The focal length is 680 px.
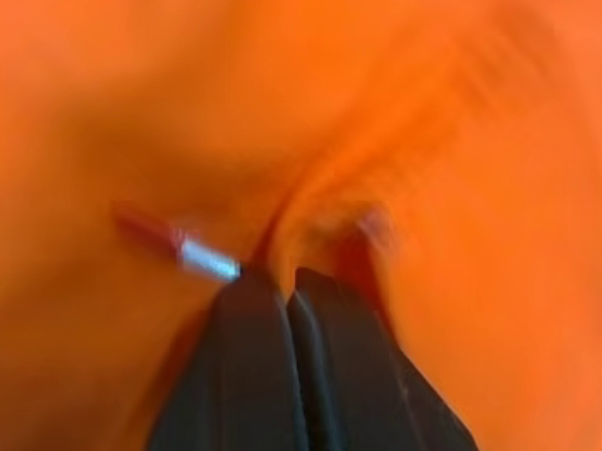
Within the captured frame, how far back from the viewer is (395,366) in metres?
0.072

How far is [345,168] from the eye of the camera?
0.097m

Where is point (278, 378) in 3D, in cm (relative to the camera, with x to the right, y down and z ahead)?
(-0.2, 1.6, 7.0)

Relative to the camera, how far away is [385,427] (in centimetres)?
6.5

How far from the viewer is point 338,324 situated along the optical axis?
76 mm

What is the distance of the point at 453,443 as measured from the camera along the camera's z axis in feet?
0.217

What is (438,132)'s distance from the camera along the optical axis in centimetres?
10.6

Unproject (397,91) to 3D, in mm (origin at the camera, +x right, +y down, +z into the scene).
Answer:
(14, -20, 104)

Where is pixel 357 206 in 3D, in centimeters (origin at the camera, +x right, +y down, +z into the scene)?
(0.8, -0.3, 9.6)

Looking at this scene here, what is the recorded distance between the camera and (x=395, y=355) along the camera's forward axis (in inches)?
2.91

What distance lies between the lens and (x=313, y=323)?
76mm

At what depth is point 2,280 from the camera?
7.8cm

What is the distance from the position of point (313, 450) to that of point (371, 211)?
0.041 m
